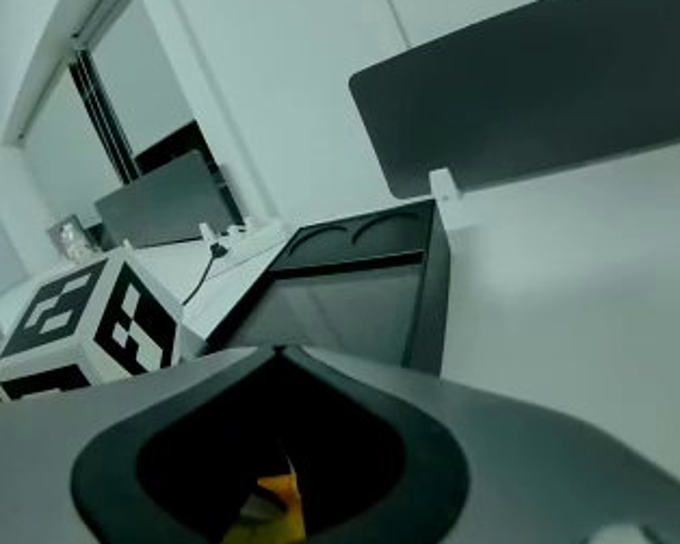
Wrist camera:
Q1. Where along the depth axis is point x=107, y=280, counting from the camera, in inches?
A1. 5.1 inches

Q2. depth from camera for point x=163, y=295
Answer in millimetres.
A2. 172 millimetres

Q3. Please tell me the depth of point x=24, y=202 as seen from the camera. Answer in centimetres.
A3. 167.4 centimetres

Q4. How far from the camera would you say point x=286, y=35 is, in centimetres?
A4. 55.6 centimetres

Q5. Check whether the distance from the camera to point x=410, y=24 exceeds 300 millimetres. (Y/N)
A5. Y

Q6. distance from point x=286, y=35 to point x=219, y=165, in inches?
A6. 15.1 inches

